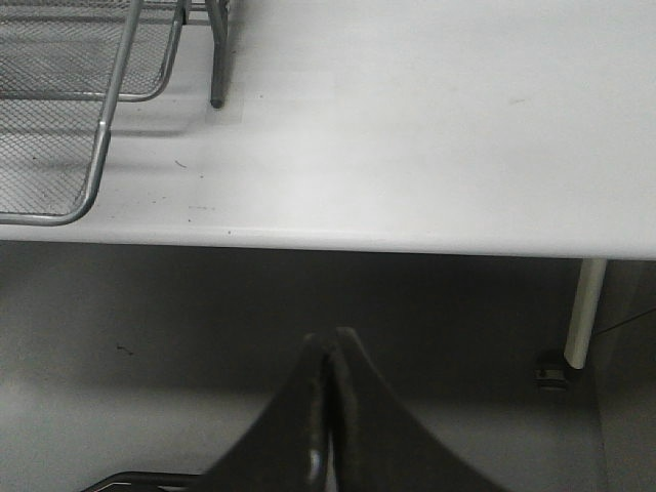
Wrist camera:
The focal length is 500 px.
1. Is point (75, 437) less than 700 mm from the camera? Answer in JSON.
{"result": false}
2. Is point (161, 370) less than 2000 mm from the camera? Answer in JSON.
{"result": true}
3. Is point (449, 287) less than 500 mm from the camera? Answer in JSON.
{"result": false}
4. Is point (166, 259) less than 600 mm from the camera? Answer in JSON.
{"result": false}
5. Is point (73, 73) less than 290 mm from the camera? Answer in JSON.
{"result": false}
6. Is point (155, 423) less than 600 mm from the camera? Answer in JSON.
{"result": false}
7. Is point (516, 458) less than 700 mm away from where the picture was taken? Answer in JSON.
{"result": false}
